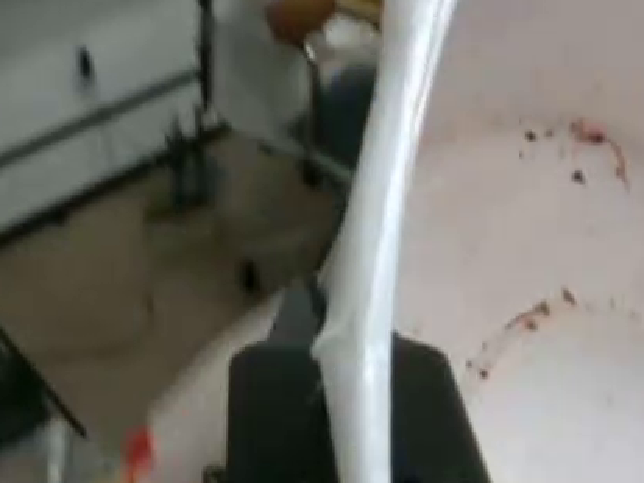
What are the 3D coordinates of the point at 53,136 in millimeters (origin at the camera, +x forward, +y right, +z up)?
(2831, -1021, 300)

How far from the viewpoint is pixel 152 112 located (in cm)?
310.0

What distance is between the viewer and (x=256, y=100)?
2.081 metres

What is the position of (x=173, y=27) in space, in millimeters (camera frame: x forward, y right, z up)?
(3132, -613, 657)

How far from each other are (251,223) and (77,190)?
72.9cm

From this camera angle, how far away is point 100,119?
9.655 ft

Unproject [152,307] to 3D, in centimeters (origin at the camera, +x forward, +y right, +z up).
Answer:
(249.7, -57.2, -16.6)

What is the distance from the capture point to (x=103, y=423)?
81.80 inches

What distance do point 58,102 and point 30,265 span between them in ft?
1.614

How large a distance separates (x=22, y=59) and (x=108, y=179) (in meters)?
0.493

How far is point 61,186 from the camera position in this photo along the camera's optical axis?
9.612ft

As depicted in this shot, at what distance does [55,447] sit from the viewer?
180.2 centimetres

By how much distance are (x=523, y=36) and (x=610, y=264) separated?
63mm

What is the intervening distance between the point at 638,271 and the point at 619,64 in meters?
0.048

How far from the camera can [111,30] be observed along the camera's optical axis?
2961 mm

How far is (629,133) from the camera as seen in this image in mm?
235

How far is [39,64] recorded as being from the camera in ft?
9.178
